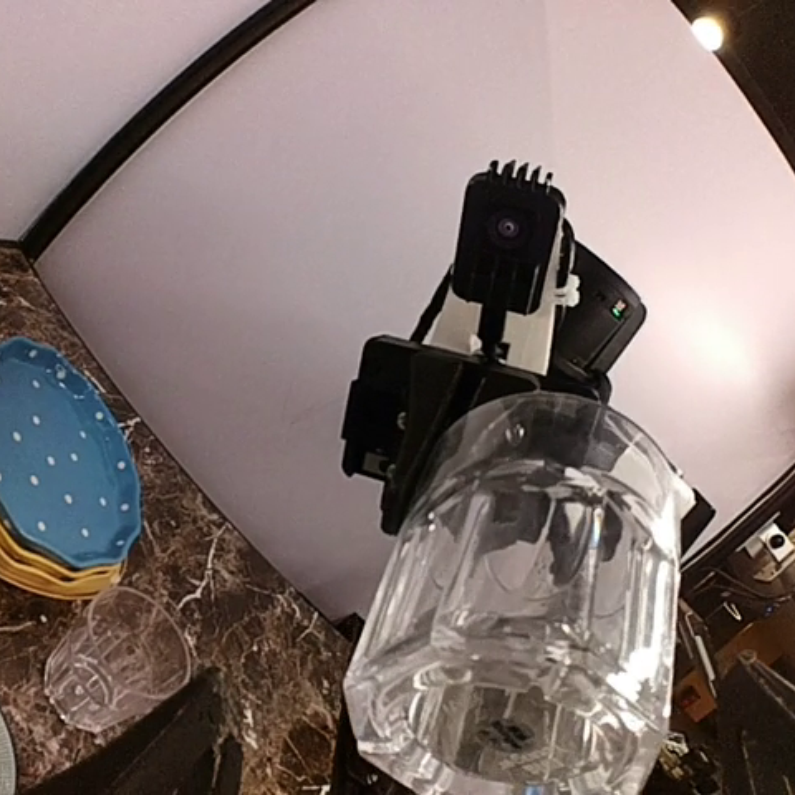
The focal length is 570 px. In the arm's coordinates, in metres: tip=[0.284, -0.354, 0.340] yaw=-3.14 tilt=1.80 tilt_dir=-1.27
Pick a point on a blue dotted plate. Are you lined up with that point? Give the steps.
Blue dotted plate: at (48, 456)
Spot straight below the gripper: (481, 700)
Offset right in the image: about -0.214 m
Offset up in the image: about 0.263 m
Image right, in the arm's axes = (cos(yaw), sin(yaw)) = (cos(-3.14), sin(-3.14)) = (-1.000, -0.002)
Image up, in the arm's axes = (-sin(yaw), cos(yaw)) = (0.002, -1.000)
Move = offset right * image right + offset up * image up = -0.214 * (-1.000, -0.002) + 0.263 * (0.002, -1.000) = (0.215, -0.263) m
Goal = tip + move = (0.284, -0.354) + (0.215, -0.263) = (0.499, -0.617) m
Length of the move = sqrt(0.215^2 + (-0.263)^2) = 0.340 m
Lined up (within 0.02 m)? 0.340 >= 0.02, so no
